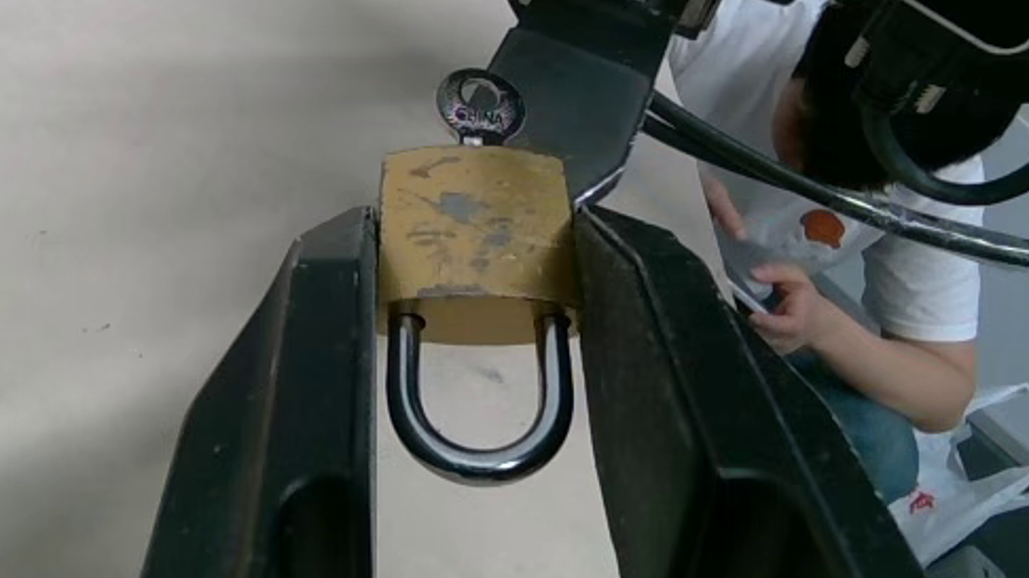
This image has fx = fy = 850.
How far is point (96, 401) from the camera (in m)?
0.155
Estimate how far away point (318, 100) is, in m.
0.272
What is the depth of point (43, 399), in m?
0.149
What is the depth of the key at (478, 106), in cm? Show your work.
Actual size: about 1.2 cm
Edge pixels: (437, 106), (524, 106)
Size in the image = 524 - 437 = 87 px
Distance from the camera = focal length * actual size / size in the image = 850 * 1.2 / 87 = 11.7 cm
